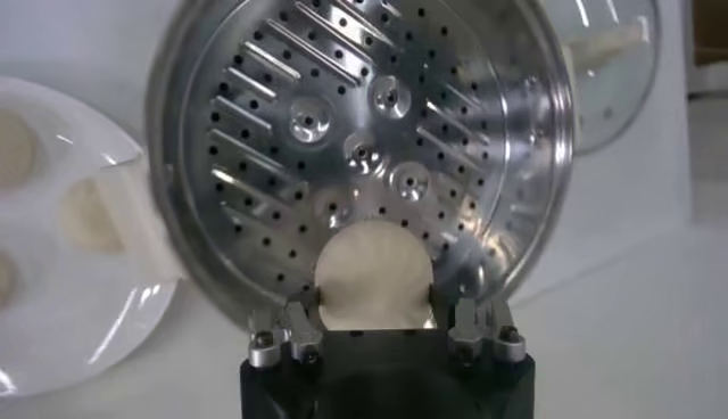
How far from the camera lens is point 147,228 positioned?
23.5 centimetres

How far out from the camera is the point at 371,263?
0.229 meters

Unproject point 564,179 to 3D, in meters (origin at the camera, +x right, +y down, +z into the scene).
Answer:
(0.157, -0.029, 0.295)

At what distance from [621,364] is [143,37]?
0.851 metres

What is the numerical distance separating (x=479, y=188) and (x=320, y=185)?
0.458ft

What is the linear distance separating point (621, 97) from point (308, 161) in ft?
1.690

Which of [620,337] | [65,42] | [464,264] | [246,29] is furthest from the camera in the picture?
[620,337]

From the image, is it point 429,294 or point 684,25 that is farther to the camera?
point 684,25

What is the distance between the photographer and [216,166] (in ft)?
0.895

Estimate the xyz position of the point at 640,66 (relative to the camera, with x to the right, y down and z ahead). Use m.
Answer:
(0.409, -0.223, 0.552)

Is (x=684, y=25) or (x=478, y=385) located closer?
(x=478, y=385)

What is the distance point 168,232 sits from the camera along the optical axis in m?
0.232

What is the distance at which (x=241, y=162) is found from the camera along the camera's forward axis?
0.280 meters

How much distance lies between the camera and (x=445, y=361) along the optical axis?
150 millimetres

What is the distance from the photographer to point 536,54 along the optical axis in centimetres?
28.1

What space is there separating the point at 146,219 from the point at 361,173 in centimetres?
15.7

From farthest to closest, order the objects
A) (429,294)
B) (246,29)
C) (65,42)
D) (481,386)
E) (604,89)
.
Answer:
(604,89) > (65,42) > (246,29) > (429,294) > (481,386)

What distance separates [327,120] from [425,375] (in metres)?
0.215

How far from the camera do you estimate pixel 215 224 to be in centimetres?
26.7

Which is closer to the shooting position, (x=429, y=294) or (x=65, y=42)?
(x=429, y=294)

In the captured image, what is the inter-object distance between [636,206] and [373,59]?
53.3 centimetres

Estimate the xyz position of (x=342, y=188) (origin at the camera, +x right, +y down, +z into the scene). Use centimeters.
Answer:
(-1.9, -2.3, 30.5)

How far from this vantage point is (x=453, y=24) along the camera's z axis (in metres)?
0.305
